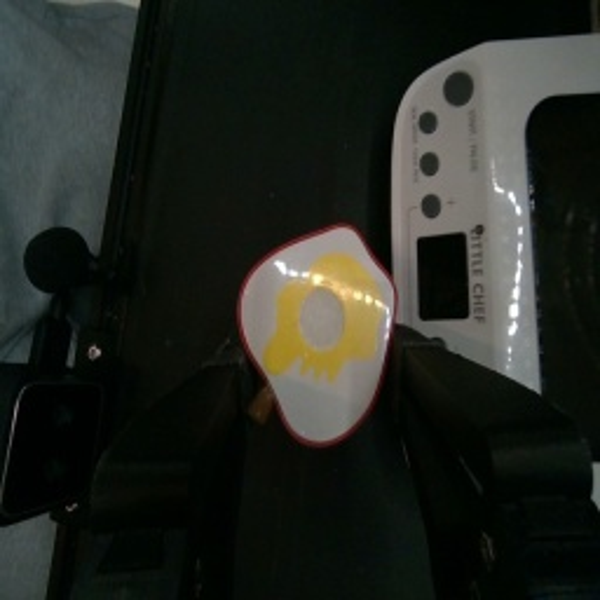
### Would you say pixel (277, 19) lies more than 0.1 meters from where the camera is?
yes

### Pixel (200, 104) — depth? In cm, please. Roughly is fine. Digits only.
21

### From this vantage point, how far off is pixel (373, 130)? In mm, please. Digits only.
199

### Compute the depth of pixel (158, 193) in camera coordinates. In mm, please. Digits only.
210

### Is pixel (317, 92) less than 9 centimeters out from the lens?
no

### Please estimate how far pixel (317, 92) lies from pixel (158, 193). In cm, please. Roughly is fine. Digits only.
10

